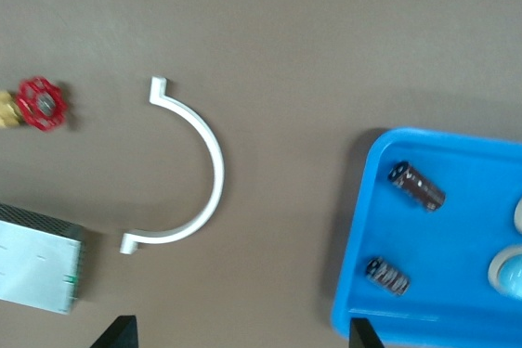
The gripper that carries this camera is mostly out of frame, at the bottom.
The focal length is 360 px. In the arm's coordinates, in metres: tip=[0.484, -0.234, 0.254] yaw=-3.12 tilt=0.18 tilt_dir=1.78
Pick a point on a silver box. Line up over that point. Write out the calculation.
Silver box: at (24, 254)
Where the gripper would land: (248, 194)
Gap right in the image ≈ -0.246 m
Gap up in the image ≈ -0.052 m
Image right, in the arm's axes = (cos(yaw), sin(yaw)) = (cos(-3.12), sin(-3.12)) = (-1.000, -0.022)
Image up, in the arm's axes = (-sin(yaw), cos(yaw)) = (0.022, -1.000)
Move = gap right × image right + gap up × image up = -0.246 × (-1.000, -0.022) + (-0.052) × (0.022, -1.000) = (0.245, 0.057) m
New position = tip + move = (0.484, -0.234) + (0.245, 0.057) = (0.729, -0.177) m
Distance to move = √(0.245² + 0.057²) = 0.252 m
Lined up already (within 0.02 m)? 0.252 ≥ 0.02, so no
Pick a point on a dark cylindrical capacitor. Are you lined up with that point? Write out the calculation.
Dark cylindrical capacitor: at (406, 177)
Where the gripper would land: (248, 194)
Gap right in the image ≈ 0.171 m
Gap up in the image ≈ 0.022 m
Image right, in the arm's axes = (cos(yaw), sin(yaw)) = (cos(-3.12), sin(-3.12)) = (-1.000, -0.022)
Image up, in the arm's axes = (-sin(yaw), cos(yaw)) = (0.022, -1.000)
Move = gap right × image right + gap up × image up = 0.171 × (-1.000, -0.022) + 0.022 × (0.022, -1.000) = (-0.171, -0.026) m
New position = tip + move = (0.484, -0.234) + (-0.171, -0.026) = (0.313, -0.260) m
Distance to move = √((-0.171)² + (-0.026)²) = 0.173 m
Lined up (within 0.02 m)? 0.173 ≥ 0.02, so no
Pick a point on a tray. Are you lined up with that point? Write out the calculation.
Tray: at (450, 308)
Where the gripper would land: (248, 194)
Gap right in the image ≈ 0.259 m
Gap up in the image ≈ -0.162 m
Image right, in the arm's axes = (cos(yaw), sin(yaw)) = (cos(-3.12), sin(-3.12)) = (-1.000, -0.022)
Image up, in the arm's axes = (-sin(yaw), cos(yaw)) = (0.022, -1.000)
Move = gap right × image right + gap up × image up = 0.259 × (-1.000, -0.022) + (-0.162) × (0.022, -1.000) = (-0.263, 0.156) m
New position = tip + move = (0.484, -0.234) + (-0.263, 0.156) = (0.221, -0.078) m
Distance to move = √((-0.263)² + 0.156²) = 0.306 m
Lined up (within 0.02 m)? 0.306 ≥ 0.02, so no
